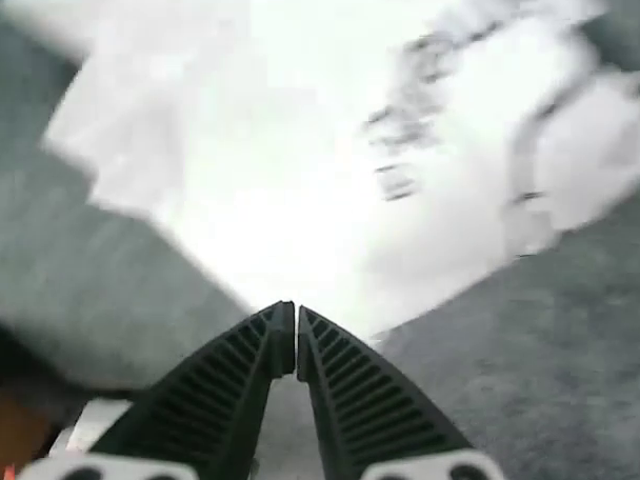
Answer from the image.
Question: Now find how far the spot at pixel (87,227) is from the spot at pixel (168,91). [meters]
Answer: My estimate is 0.072 m.

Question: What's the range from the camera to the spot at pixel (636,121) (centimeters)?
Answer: Looks like 15.6 cm.

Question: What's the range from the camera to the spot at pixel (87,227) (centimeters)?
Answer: It's about 19.8 cm away.

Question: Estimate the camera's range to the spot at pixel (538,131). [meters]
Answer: The spot at pixel (538,131) sits about 0.160 m away.

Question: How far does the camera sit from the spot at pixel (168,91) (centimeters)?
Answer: 16.4 cm from the camera.

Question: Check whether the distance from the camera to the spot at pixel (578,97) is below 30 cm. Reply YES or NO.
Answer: YES

